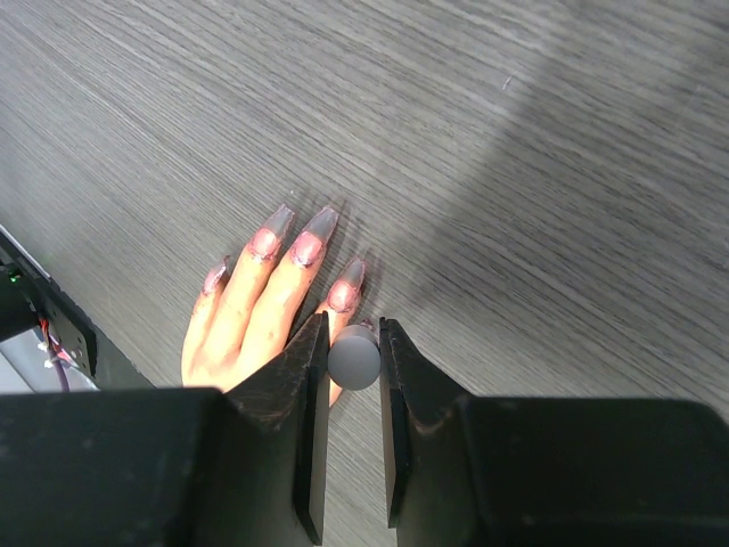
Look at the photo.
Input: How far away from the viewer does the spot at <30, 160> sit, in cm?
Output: 31.7 centimeters
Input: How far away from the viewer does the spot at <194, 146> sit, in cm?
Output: 19.9 centimeters
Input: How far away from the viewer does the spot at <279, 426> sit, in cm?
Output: 5.2 centimeters
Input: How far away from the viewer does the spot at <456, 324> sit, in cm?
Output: 15.5 centimeters
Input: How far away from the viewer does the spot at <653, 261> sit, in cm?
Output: 11.1 centimeters
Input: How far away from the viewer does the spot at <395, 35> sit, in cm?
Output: 12.6 centimeters
